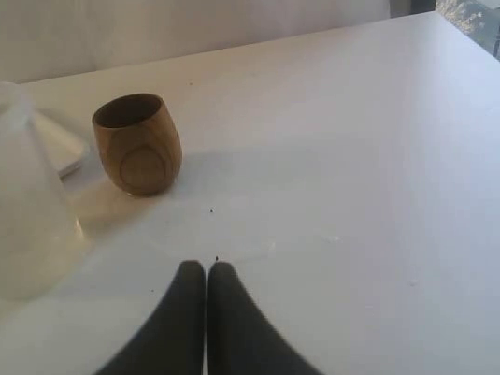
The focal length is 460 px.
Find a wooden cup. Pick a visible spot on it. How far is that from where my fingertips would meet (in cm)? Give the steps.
Where the fingertips would meet: pixel (205, 313), depth ≈ 12.0 cm
Wooden cup: pixel (137, 145), depth ≈ 42.4 cm
Ahead = object depth − fingertip depth = 42.4 − 12.0 = 30.4 cm
Right of the fingertips ≈ -5.9 cm
Down from the fingertips ≈ -6.9 cm
Distance = √(ahead² + right² + down²) = √(30.4² + (-5.9)² + (-6.9)²) = 31.7 cm
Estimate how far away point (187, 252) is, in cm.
38.9
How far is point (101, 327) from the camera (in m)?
0.343
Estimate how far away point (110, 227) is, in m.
0.440
